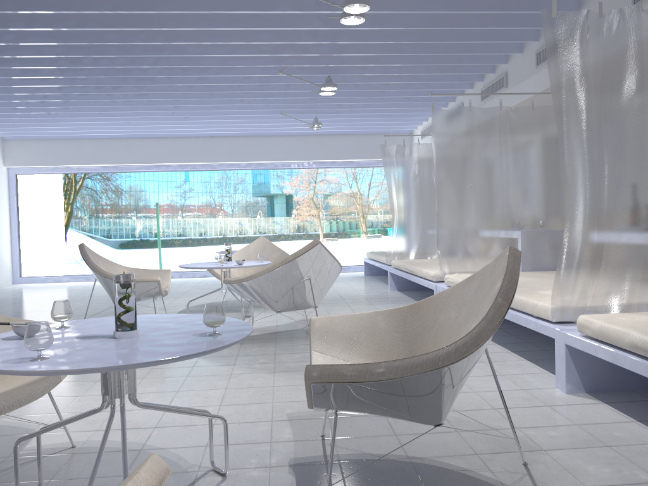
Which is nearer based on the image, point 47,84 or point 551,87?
point 551,87

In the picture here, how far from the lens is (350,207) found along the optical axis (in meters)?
11.7

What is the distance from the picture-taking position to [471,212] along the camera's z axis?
497cm

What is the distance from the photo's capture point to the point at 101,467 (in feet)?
6.61

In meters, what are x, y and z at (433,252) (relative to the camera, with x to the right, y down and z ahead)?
(1.41, 0.12, 7.23)

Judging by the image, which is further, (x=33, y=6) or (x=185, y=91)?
(x=185, y=91)

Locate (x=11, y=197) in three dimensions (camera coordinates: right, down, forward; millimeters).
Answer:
(-5351, -775, 9615)

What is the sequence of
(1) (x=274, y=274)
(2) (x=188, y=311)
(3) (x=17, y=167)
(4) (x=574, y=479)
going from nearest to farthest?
1. (4) (x=574, y=479)
2. (1) (x=274, y=274)
3. (2) (x=188, y=311)
4. (3) (x=17, y=167)

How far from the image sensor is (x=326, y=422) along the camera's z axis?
2.42m

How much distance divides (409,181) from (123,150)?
521cm

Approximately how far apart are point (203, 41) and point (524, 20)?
2722mm

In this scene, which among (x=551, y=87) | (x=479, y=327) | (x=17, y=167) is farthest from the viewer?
(x=17, y=167)

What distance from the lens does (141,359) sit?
136cm

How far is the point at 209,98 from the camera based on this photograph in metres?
6.91

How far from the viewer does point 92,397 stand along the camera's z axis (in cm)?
289

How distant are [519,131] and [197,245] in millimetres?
7895

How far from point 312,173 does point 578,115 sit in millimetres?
9074

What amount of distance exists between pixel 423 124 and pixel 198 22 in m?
5.41

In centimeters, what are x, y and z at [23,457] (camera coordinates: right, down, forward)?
(-114, 82, 213)

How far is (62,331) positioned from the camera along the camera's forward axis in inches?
70.5

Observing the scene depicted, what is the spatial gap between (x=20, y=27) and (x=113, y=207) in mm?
7283

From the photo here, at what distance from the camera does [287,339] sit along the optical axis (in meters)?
4.23

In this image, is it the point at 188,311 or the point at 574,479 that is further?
the point at 188,311
